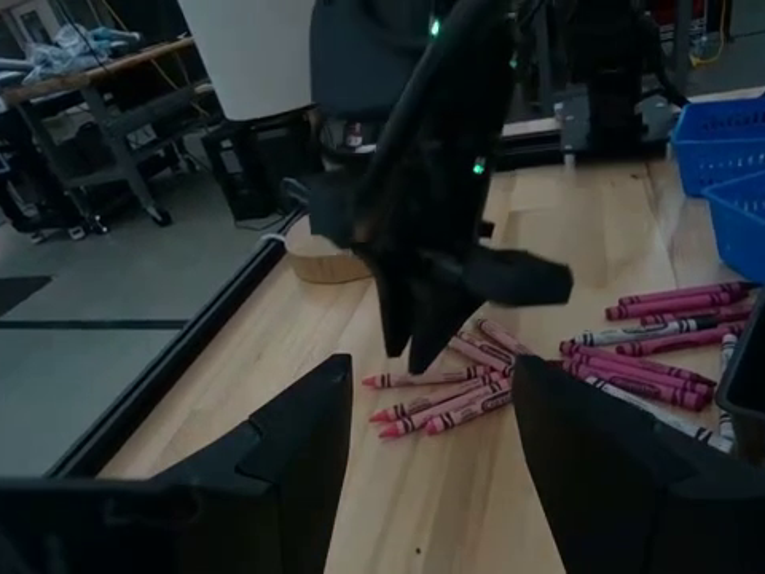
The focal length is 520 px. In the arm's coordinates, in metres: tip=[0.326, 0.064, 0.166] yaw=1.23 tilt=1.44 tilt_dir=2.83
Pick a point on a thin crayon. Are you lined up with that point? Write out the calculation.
Thin crayon: pixel (732, 287)
Where the gripper would land if lowered straight down: below the picture
Error right in the picture: about 0.196 m
Error up in the picture: about 0.225 m
Picture right, in the arm's axes = (cos(yaw), sin(yaw)) = (cos(1.23), sin(1.23)) = (0.334, 0.942)
Picture up, in the arm's axes = (-sin(yaw), cos(yaw)) = (-0.942, 0.334)
Move = error right * picture right + error up * picture up = 0.196 * (0.334, 0.942) + 0.225 * (-0.942, 0.334) = (-0.146, 0.260) m
Goal = tip + move = (0.326, 0.064) + (-0.146, 0.260) = (0.180, 0.324) m
Distance to move = sqrt((-0.146)^2 + 0.260^2) = 0.298 m
Lined up (within 0.02 m)? 0.298 >= 0.02, so no
